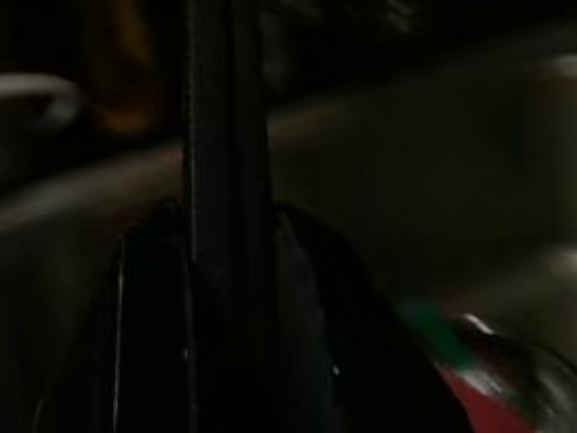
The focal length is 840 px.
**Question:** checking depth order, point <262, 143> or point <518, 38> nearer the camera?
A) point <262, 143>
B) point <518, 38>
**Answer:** A) point <262, 143>

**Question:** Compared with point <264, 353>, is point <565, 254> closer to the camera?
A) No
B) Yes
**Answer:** A) No

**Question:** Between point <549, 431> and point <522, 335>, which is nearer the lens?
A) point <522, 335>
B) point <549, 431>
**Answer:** B) point <549, 431>

